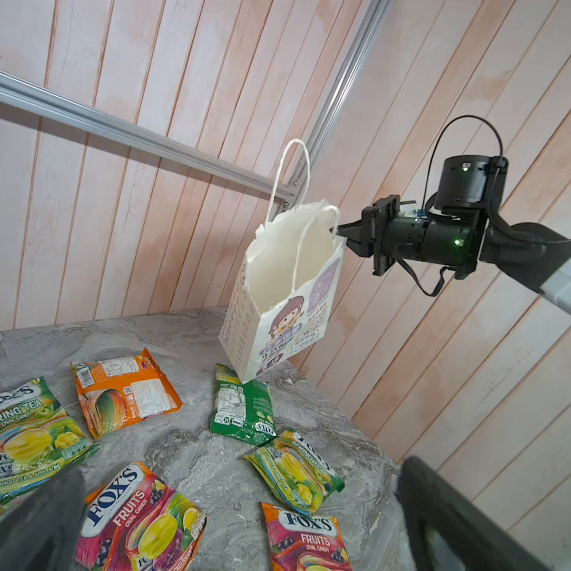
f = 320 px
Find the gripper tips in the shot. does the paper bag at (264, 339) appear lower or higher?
higher
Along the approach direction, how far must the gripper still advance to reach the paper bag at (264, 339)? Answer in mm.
350
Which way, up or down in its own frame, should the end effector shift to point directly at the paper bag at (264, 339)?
down
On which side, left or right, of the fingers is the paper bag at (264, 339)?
right
